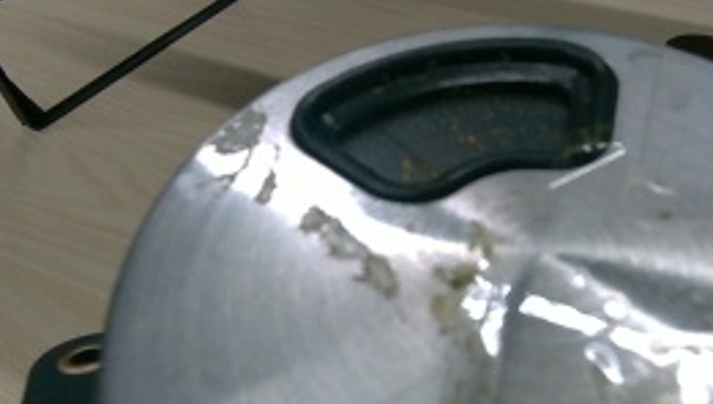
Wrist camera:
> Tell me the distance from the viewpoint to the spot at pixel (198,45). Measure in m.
I'd say 0.448 m.
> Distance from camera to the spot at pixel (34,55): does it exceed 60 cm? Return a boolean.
False
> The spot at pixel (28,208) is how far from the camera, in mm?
336 mm or so.
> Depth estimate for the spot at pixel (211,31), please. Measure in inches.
The spot at pixel (211,31) sits about 18.2 in away.
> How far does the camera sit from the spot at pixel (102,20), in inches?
Approximately 19.3 in.
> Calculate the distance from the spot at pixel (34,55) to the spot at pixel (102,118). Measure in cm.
It's about 11.7 cm.
